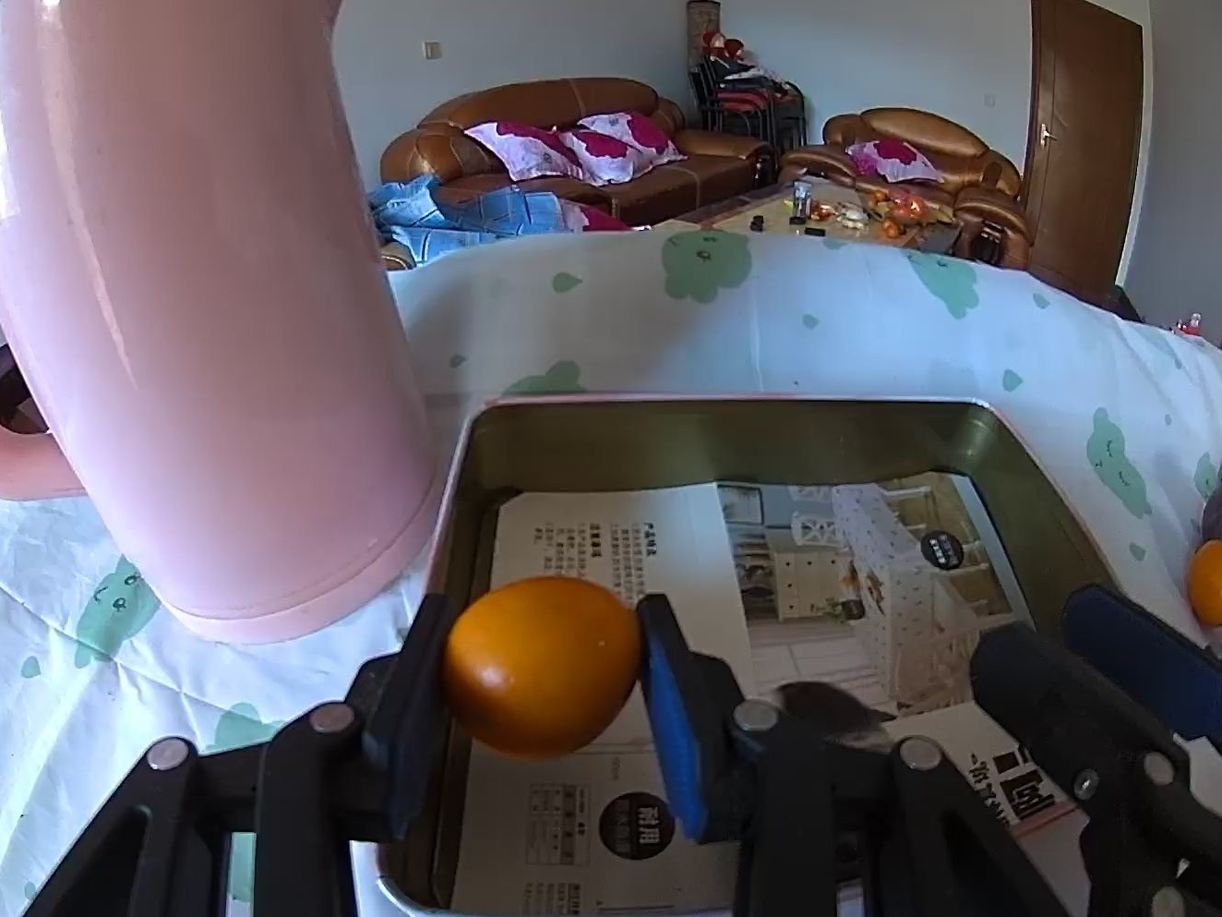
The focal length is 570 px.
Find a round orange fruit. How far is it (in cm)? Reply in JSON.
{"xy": [542, 658], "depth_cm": 9.2}
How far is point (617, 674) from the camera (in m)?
0.10
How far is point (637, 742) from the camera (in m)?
0.14
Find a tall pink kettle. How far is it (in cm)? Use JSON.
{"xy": [132, 108], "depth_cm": 8.2}
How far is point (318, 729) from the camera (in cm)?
7.3
